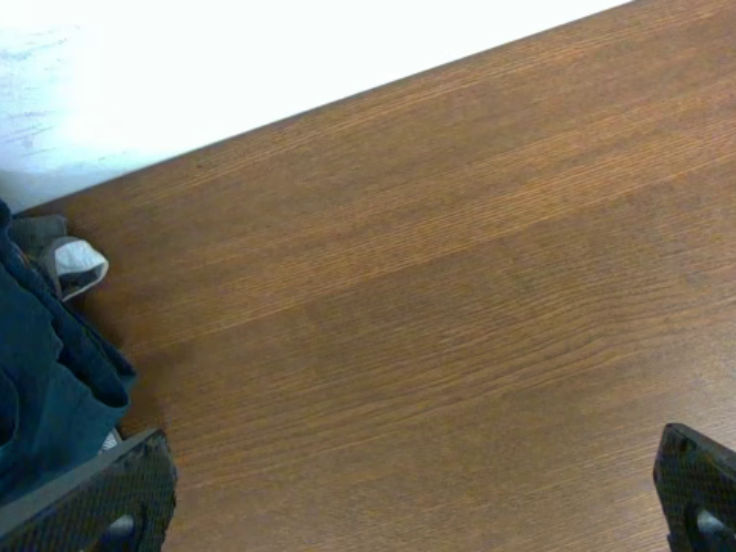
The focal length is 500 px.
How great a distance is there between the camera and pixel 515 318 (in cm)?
33.4

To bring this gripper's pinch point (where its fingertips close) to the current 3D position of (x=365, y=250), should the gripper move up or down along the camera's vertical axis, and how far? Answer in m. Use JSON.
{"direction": "up", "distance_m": 0.052}

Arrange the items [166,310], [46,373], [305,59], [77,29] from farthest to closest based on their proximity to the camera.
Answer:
[166,310] → [305,59] → [46,373] → [77,29]

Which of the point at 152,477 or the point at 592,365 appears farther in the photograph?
the point at 592,365

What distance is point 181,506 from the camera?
0.352 metres

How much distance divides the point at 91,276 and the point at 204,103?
156 mm

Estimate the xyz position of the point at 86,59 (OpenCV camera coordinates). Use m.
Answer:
(-0.166, -0.129, 0.312)

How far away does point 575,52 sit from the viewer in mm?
369

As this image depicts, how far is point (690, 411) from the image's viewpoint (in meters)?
0.298

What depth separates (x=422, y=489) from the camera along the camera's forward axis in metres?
0.322

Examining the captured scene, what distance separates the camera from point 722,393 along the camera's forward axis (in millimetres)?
296

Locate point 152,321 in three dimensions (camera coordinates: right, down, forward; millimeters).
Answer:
(-160, 34, 389)

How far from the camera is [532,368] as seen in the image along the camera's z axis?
324 millimetres

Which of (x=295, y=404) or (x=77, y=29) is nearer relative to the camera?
(x=77, y=29)

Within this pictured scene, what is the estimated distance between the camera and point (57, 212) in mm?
429

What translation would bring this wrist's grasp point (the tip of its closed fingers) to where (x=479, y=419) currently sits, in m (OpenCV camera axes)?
(0.065, 0.061, 0.230)

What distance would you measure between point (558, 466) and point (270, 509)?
0.632 feet

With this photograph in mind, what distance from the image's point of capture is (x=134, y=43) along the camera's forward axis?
0.310 m

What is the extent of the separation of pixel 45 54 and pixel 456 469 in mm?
351

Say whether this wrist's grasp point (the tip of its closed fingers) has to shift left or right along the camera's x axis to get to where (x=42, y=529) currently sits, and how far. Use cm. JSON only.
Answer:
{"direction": "left", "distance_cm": 5.0}

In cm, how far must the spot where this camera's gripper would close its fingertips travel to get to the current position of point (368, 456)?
25.5

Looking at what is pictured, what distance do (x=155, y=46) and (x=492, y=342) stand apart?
283mm

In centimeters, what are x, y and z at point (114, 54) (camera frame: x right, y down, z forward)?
(-15.1, -13.3, 31.3)

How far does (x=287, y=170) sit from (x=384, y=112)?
88mm

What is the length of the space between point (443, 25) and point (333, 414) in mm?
286

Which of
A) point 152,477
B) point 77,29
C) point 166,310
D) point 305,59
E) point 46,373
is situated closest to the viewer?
point 152,477
